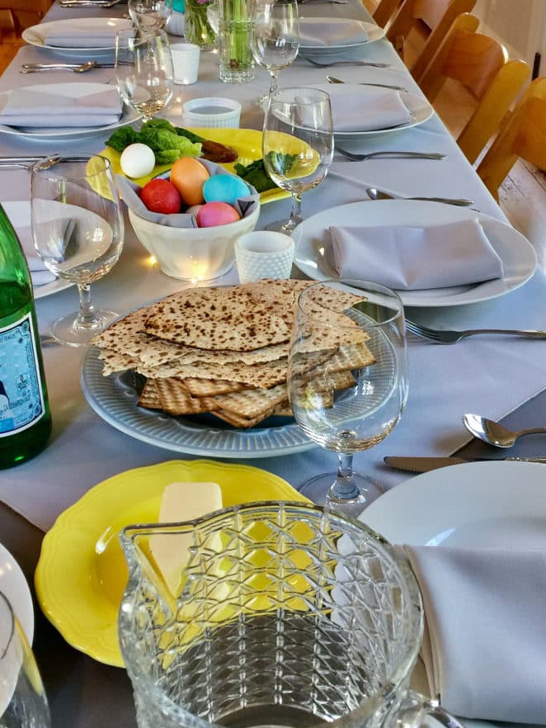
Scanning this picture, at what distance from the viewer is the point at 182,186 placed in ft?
3.39

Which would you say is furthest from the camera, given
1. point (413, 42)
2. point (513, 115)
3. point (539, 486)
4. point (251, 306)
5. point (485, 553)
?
point (413, 42)

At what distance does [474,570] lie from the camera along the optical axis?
0.56 metres

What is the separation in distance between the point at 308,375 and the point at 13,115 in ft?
3.35

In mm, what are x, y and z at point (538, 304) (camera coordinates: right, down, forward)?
(300, -67, 996)

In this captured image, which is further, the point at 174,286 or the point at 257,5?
the point at 257,5

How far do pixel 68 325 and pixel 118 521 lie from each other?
1.19ft

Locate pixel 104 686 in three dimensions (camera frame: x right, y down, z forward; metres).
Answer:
(-0.11, 0.20, 0.57)

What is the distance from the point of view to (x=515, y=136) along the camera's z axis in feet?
5.35

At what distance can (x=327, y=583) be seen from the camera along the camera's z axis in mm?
512

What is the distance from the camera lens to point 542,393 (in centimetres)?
84

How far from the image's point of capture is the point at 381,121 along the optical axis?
4.86 ft

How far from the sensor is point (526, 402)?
0.83 meters

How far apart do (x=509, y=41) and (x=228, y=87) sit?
11.2 ft

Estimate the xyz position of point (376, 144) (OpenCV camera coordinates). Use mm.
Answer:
(175, -370, 1470)

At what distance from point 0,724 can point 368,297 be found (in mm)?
395

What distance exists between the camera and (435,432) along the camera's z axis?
793 mm

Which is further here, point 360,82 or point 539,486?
point 360,82

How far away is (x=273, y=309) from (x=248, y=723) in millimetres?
387

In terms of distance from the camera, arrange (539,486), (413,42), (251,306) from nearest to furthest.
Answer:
(539,486) → (251,306) → (413,42)

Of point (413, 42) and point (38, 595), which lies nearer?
point (38, 595)

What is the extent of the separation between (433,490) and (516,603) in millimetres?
133

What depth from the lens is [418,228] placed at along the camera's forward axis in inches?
41.7
